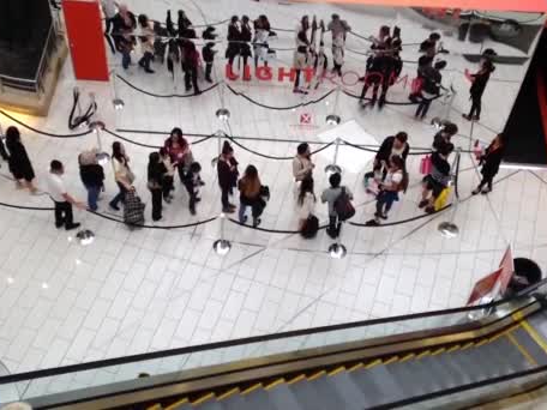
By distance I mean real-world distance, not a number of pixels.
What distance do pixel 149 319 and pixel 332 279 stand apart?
2699 mm

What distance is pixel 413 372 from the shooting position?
334 inches

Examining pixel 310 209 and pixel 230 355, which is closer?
pixel 230 355

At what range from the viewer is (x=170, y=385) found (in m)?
7.49

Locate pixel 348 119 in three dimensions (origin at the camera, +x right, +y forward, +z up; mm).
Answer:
(1359, 12820, 1557)

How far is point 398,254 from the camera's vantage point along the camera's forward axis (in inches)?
421

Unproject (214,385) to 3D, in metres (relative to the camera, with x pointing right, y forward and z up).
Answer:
(-0.65, 7.68, -1.98)

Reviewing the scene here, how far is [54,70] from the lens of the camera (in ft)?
42.3

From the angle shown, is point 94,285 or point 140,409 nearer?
point 140,409

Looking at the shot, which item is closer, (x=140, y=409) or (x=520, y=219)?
(x=140, y=409)

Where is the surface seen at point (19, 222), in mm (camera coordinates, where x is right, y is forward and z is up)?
(-3864, 10585, -265)

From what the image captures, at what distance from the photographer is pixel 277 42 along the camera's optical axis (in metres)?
12.1

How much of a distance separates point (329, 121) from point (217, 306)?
4547 millimetres

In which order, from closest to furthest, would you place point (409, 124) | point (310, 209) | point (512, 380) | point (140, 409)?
point (140, 409), point (512, 380), point (310, 209), point (409, 124)

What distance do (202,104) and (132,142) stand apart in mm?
1735

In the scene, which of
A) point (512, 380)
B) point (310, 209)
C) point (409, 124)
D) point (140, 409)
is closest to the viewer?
point (140, 409)

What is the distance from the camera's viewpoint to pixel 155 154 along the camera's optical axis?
32.2 ft

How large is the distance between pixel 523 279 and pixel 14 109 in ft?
29.0

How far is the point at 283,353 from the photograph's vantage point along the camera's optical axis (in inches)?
314

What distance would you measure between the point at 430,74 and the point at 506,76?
121 cm

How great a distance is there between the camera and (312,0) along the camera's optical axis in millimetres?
11059

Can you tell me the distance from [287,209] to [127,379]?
4664 mm

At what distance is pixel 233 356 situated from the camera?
25.2ft
